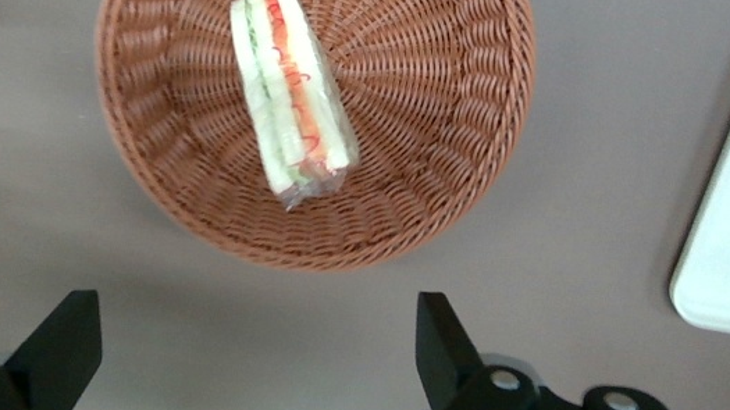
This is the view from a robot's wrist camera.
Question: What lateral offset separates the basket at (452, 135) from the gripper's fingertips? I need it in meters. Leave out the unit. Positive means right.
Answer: 0.125

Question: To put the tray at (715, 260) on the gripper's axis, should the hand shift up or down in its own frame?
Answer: down

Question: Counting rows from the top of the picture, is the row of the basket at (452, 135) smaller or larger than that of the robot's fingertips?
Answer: Smaller.

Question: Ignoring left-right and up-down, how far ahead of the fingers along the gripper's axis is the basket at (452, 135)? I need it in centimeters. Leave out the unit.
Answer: 24.3

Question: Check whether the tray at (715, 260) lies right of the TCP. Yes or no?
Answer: Yes.

